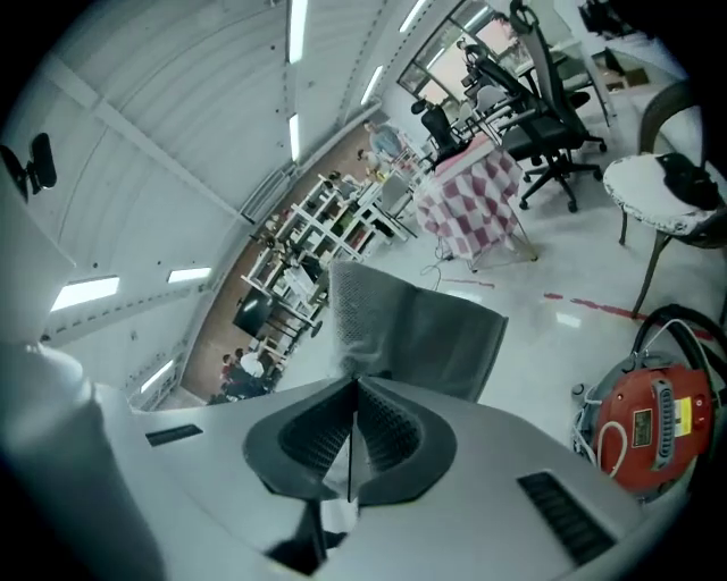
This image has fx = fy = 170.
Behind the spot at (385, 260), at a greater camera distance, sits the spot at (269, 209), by 0.96 metres.
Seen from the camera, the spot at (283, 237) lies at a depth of 3.61 metres.
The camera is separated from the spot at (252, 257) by 3.60 metres.
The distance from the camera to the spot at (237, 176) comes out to 2.26 metres.
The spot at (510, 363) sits 0.60 metres from the camera.
